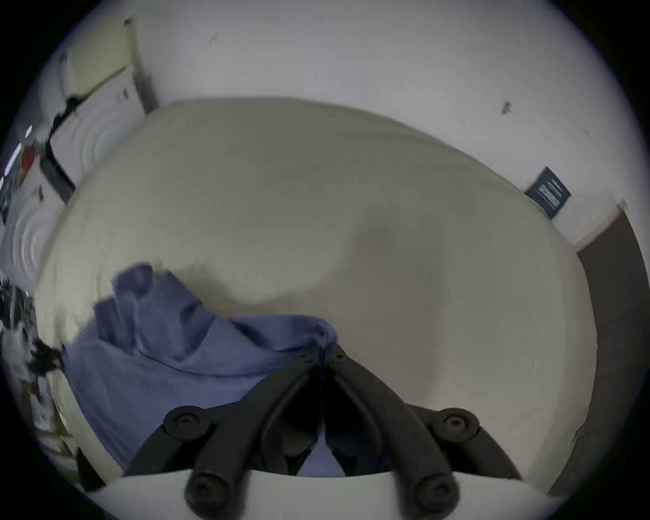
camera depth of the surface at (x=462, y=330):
17.5cm
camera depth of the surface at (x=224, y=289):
18.6cm
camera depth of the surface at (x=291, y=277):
19.6cm
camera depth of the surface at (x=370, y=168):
28.4cm
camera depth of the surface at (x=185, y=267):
19.2cm
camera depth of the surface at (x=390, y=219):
23.6cm
